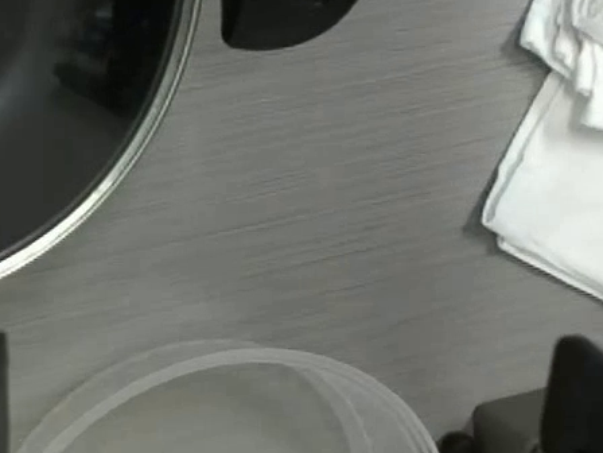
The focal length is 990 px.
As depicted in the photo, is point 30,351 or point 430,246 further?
point 430,246

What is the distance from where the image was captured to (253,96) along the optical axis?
490mm

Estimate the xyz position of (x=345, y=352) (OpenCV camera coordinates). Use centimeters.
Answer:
(2.2, 6.9, 55.7)

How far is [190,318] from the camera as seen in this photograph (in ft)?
1.668

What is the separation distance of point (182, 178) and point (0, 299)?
107mm

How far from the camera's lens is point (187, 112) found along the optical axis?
1.567 ft

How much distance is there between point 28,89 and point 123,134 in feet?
0.128

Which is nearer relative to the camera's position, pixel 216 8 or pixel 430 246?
pixel 216 8

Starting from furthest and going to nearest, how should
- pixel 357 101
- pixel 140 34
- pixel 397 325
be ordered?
1. pixel 397 325
2. pixel 357 101
3. pixel 140 34

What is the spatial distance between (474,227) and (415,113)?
3.02 inches

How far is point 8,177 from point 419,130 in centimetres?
24.3

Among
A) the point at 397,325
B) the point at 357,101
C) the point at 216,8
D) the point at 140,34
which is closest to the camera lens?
the point at 140,34

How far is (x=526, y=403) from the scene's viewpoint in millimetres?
608

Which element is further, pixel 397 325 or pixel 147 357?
pixel 397 325

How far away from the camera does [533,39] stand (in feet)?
1.771

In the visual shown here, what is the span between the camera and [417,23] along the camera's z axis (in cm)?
51.8

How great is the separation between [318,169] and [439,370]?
14.8 cm

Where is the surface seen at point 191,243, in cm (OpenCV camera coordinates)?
(-5.5, 0.8, 49.6)

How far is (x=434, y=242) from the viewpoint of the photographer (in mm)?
559

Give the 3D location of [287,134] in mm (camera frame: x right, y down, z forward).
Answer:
(-8, -46, 503)

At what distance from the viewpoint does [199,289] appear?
0.506 m

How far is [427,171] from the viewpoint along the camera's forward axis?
544 mm

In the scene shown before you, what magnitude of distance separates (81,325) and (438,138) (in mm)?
209
